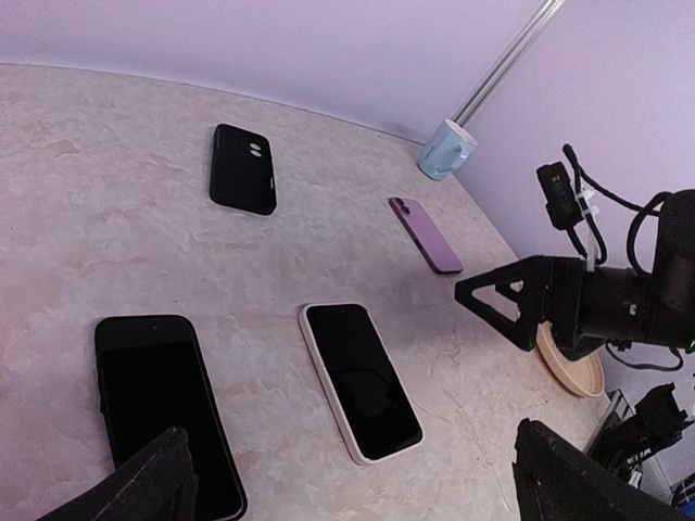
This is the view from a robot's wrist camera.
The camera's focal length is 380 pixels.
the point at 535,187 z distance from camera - 78.2 cm
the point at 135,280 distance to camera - 27.1 cm
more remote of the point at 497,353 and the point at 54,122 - the point at 497,353
